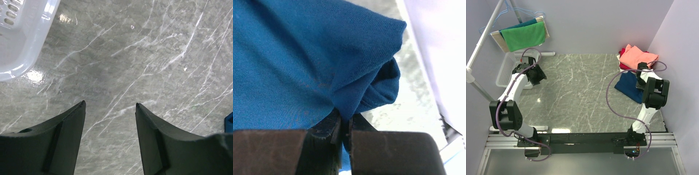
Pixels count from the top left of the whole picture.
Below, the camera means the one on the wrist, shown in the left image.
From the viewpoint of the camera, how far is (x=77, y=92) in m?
0.275

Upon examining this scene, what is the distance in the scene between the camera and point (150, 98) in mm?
345

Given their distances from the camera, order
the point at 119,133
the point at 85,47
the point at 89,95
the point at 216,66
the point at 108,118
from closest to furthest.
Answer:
the point at 85,47
the point at 89,95
the point at 108,118
the point at 119,133
the point at 216,66

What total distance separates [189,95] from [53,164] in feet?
1.297

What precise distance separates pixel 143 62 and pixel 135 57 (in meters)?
0.022

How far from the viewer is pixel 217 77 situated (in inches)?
16.00

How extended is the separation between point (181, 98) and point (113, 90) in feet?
0.658

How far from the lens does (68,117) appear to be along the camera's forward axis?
10.0 cm

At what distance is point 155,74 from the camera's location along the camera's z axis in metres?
0.325

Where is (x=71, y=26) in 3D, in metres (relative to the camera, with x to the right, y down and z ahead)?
(-0.072, -0.101, 0.230)

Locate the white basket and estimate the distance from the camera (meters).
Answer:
[18,40], 0.210 meters

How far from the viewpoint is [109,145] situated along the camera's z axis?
353 millimetres

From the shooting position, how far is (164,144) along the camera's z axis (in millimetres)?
63

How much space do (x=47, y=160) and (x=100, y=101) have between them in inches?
9.03

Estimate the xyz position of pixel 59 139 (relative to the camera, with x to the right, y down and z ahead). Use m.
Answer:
(-0.033, 0.030, 0.084)

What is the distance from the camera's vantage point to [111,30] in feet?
0.836

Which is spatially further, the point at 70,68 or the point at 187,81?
the point at 187,81
